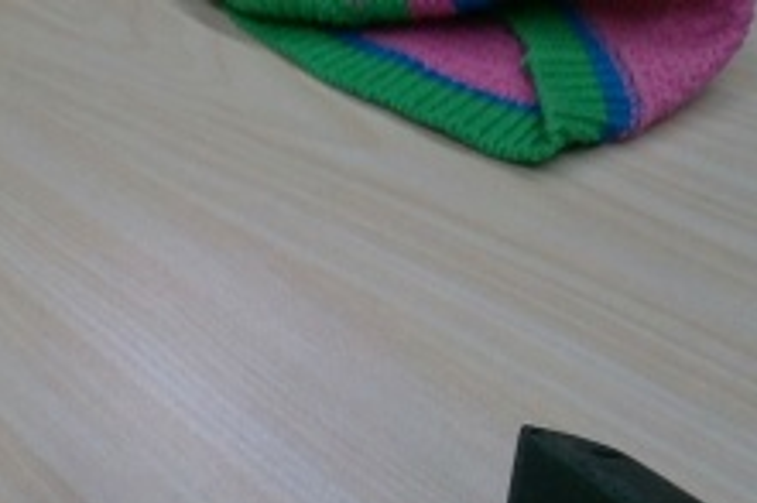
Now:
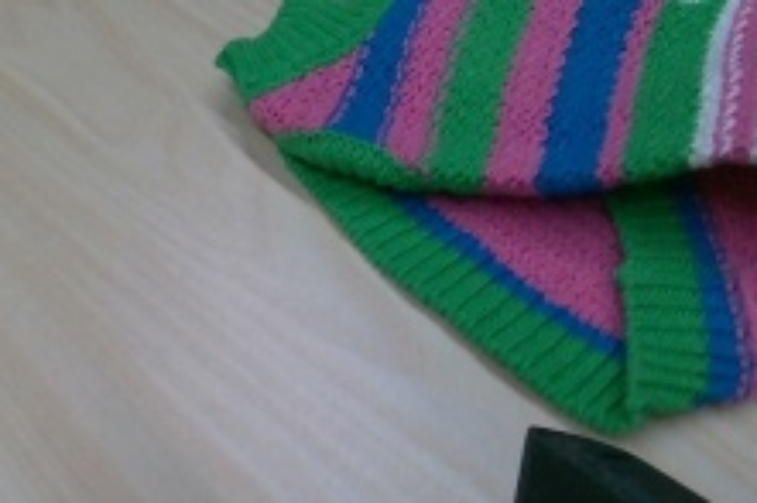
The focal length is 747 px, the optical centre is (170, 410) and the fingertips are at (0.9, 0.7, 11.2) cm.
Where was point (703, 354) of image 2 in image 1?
[600, 99]
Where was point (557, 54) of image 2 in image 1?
out of view
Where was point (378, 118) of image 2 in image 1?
out of view
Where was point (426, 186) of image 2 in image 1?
[360, 15]
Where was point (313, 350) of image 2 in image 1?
[279, 139]
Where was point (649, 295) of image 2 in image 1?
[551, 67]
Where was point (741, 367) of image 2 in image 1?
[631, 104]
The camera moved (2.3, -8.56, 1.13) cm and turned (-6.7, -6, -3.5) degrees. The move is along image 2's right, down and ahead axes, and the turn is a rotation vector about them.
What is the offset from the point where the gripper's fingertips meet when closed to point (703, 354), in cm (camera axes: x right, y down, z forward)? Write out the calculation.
In image 1: (600, 99)
Lens distortion: small
Without the rotation = (600, 99) rotated by (6.7, 6, 3.5) degrees = (766, -4)
Parallax in y = -4 - 354 = -358 px
Pixels from centre = -4 - 410 = -414 px
Depth = (focal length * move down - pixels from centre * move ahead) / parallax = (747 * (-8.56) - (-414) * 1.13) / (-358) = (-6394.32 - (-467.82)) / (-358) = -5926.5 / (-358) = 16.6 cm
Right of the camera = (x - centre x) * depth / focal length = (703 - 170) * 16.6 / 747 = 11.8 cm
Down from the camera = (y - centre y) * depth / focal length = (354 - 410) * 16.6 / 747 = -1.2 cm
Offset = (right, down, depth) - fingertips = (11.8, -1.2, 16.6) - (0.9, 0.7, 11.2) = (10.9, -1.9, 5.4) cm
Between the fingers? no
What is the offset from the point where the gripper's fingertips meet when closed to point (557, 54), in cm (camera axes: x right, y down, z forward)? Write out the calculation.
In image 1: out of view, so can't triangulate
Depth by eye ~ 20.1 cm
Right of the camera = (x - centre x) * depth / focal length = (557 - 170) * 20.1 / 747 = 10.4 cm
Down from the camera = (y - centre y) * depth / focal length = (54 - 410) * 20.1 / 747 = -9.6 cm
Offset = (right, down, depth) - fingertips = (10.4, -9.6, 20.1) - (0.9, 0.7, 11.2) = (9.5, -10.3, 8.9) cm
Between the fingers? no
